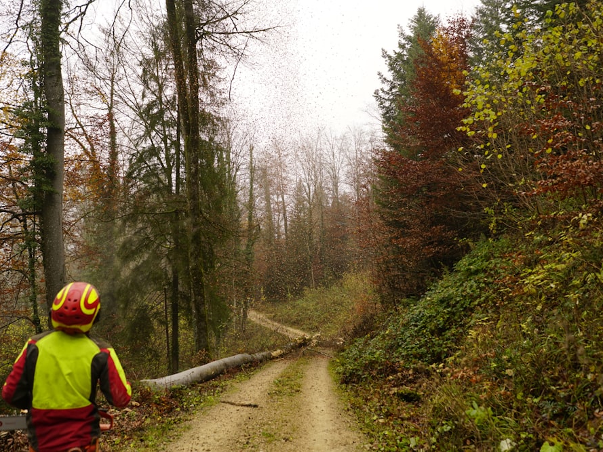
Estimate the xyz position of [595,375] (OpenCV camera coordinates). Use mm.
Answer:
(2879, 1466, 3360)

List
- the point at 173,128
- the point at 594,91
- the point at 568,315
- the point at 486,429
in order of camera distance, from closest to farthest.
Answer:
1. the point at 486,429
2. the point at 568,315
3. the point at 594,91
4. the point at 173,128

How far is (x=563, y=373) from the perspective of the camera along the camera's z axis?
3.71 meters

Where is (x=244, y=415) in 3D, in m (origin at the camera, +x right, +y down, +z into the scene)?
(-1.02, 3.38, 5.88)

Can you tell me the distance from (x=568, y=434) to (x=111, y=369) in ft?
13.4

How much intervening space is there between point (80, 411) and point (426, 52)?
13866mm

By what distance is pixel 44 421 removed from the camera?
2.35 meters

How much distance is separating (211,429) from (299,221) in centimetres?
2356

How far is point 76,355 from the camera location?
2416 millimetres

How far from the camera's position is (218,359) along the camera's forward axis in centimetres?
1059

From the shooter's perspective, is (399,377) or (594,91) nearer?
(594,91)

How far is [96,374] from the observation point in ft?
8.14

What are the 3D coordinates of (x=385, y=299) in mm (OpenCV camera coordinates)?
(3404, 3006, 13595)

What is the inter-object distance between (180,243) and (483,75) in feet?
30.9

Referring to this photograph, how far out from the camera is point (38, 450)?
2343 millimetres

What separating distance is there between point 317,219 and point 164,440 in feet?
82.3

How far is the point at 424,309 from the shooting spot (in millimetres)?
8551

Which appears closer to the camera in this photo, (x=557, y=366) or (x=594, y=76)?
(x=557, y=366)

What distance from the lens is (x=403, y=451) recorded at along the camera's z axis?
4.18m

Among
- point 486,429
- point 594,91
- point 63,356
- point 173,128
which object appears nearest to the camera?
point 63,356

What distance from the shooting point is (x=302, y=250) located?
28.4 metres

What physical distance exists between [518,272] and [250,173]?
19.2 meters
